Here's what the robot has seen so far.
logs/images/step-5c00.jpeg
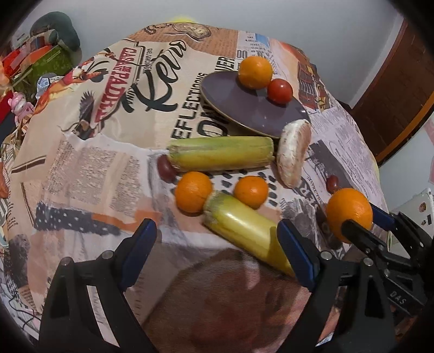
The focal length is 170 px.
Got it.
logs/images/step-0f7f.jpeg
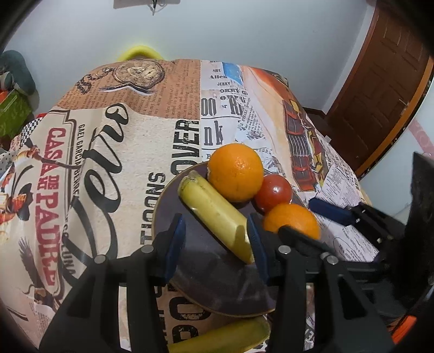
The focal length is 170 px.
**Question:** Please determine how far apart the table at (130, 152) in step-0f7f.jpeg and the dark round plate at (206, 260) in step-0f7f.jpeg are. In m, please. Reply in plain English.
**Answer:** That's roughly 0.178 m.

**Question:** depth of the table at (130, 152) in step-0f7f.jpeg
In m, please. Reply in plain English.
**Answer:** Somewhere near 0.217 m.

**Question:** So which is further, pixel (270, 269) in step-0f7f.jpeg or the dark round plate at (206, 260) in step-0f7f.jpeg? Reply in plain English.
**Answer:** That's the dark round plate at (206, 260) in step-0f7f.jpeg.

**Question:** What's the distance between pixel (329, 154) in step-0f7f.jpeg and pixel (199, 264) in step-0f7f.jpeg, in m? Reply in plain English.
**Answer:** Best guess: 0.347 m.

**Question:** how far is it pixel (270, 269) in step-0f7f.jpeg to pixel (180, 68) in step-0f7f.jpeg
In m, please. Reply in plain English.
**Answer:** It comes to 0.458 m.

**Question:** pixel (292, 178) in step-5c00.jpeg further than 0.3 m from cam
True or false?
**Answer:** False

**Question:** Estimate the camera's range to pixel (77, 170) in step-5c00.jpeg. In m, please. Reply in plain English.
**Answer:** Pixel (77, 170) in step-5c00.jpeg sits about 0.143 m away.

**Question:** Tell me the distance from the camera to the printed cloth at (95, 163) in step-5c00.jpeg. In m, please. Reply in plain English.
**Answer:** Its depth is about 0.147 m.

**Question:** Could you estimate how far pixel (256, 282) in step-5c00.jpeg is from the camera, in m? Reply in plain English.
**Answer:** Roughly 0.118 m from the viewpoint.

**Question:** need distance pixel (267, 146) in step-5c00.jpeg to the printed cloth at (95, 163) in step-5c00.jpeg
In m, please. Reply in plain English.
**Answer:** Somewhere around 0.190 m.

